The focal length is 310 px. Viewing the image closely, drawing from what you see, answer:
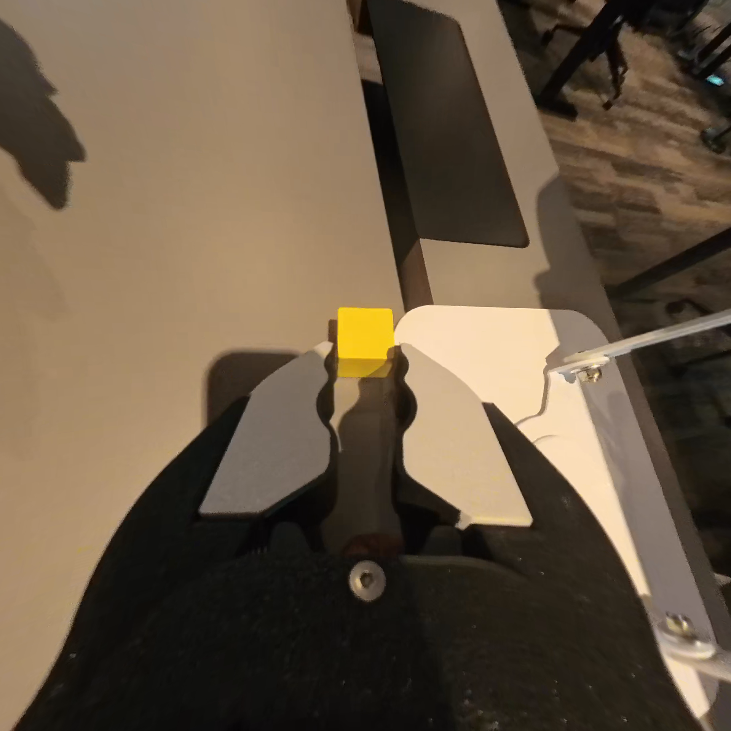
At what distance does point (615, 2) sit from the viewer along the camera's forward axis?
1.481m

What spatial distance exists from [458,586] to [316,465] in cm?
3.7

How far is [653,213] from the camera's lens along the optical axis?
1.916 metres

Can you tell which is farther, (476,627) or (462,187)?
(462,187)

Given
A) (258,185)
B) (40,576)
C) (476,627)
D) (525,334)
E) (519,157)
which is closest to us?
(476,627)

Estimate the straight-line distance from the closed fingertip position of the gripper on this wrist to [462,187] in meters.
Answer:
0.165

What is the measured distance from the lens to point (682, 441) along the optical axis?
1.372m

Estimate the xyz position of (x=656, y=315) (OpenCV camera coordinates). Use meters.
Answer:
(1.525, -0.264, 1.607)

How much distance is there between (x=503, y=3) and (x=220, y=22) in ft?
10.246

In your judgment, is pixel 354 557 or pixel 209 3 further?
pixel 209 3

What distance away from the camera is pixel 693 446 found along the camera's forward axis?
1384 mm

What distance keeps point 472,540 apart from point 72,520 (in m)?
0.138

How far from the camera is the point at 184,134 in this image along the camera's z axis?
0.561 feet

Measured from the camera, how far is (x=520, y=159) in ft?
0.853

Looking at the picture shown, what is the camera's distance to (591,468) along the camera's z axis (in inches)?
6.78

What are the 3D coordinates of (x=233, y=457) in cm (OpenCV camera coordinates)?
(-3.1, 2.2, 7.3)

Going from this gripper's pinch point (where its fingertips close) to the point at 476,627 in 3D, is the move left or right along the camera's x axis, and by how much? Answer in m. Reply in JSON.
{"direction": "right", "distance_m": 0.016}

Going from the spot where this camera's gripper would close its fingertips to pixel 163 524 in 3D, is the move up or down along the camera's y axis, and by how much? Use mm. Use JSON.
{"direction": "down", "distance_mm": 41}

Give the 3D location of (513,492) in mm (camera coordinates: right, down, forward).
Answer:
(32, 27, 66)

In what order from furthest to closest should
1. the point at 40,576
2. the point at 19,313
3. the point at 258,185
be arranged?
1. the point at 258,185
2. the point at 19,313
3. the point at 40,576

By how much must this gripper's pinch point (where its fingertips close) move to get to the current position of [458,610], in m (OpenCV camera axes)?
(0.014, 0.047, -0.098)

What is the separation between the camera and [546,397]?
0.188 metres

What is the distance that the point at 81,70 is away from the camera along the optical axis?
16.3 cm

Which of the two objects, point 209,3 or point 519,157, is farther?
point 519,157

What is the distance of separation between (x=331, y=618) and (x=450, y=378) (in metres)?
0.073

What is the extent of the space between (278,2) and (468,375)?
304 mm

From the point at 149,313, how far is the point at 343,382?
9.4 centimetres
